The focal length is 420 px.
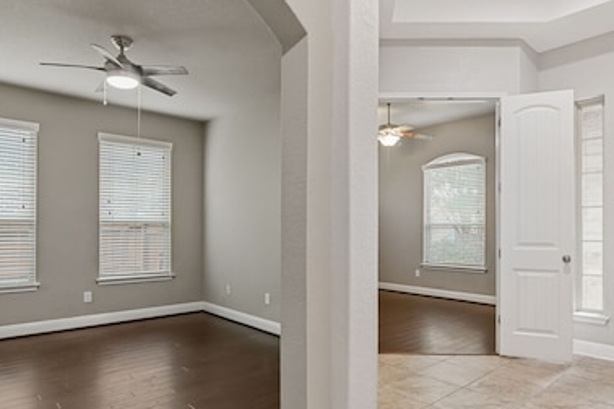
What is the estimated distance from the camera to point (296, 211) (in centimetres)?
200

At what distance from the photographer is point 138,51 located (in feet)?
13.4

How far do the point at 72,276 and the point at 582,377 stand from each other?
5.61 m

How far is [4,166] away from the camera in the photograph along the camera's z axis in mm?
5043

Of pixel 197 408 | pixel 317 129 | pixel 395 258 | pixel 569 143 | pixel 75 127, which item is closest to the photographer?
pixel 317 129

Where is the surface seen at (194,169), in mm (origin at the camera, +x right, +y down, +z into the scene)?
(-1644, -488, 6415)

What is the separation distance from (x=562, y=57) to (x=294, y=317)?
378 centimetres

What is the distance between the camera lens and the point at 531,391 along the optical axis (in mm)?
2810

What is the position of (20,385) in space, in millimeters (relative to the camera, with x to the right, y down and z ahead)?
(-2264, 1461, 3422)

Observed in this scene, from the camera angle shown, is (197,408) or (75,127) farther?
(75,127)

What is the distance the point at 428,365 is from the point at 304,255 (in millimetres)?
2248

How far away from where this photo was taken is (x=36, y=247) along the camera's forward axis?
17.0ft

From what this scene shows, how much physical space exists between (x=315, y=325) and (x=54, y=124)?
15.9ft

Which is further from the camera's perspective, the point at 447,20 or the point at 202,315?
the point at 202,315

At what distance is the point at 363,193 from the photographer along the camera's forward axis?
6.56ft

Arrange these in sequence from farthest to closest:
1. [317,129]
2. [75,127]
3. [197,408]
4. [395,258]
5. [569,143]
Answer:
[395,258] > [75,127] > [569,143] > [197,408] > [317,129]

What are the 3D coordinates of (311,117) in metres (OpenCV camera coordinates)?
(0.03, -0.40, 1.98)

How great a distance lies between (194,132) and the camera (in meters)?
6.42

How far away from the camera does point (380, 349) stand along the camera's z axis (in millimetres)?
4082

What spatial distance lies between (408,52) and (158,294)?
4550 millimetres

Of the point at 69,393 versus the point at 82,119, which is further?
the point at 82,119

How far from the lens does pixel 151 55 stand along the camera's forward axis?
419 centimetres

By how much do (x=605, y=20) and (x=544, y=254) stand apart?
2052 millimetres
